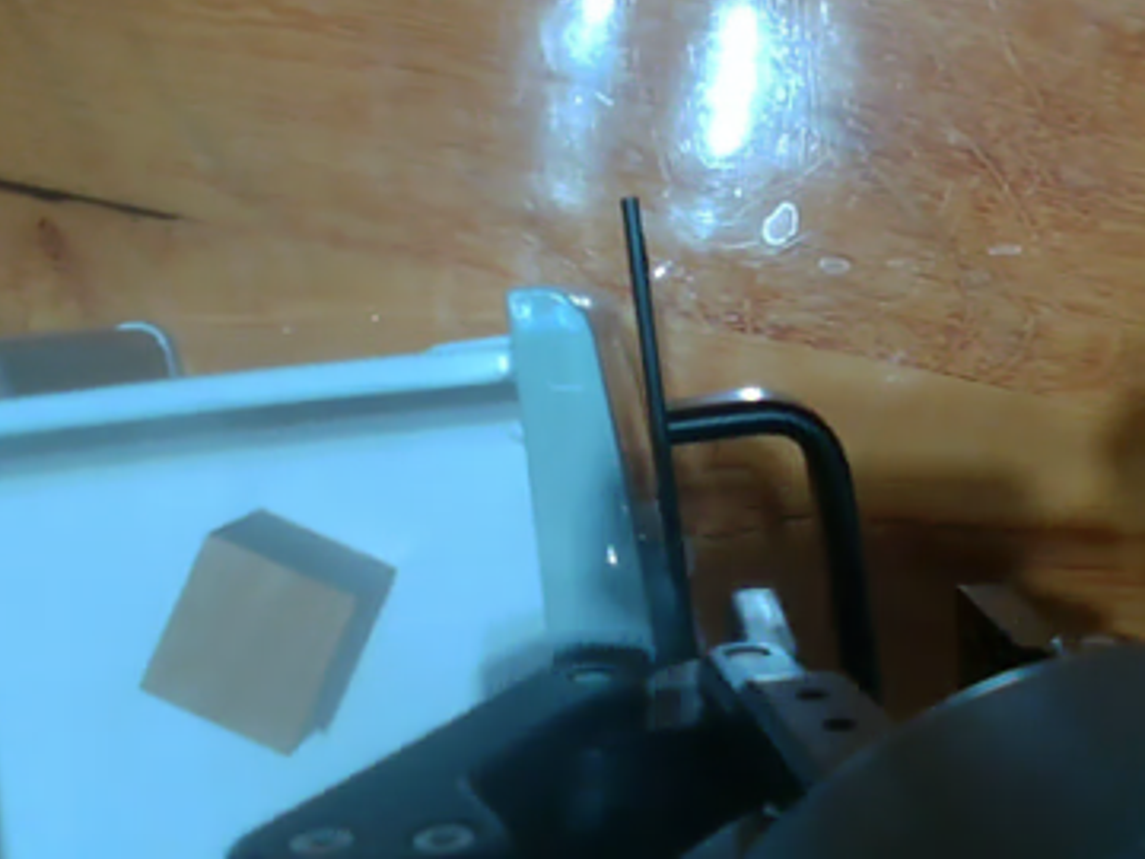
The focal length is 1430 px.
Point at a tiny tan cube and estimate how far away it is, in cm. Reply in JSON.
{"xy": [275, 615], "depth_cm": 25.2}
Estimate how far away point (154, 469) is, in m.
0.28
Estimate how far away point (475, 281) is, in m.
0.38
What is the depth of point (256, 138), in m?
0.39
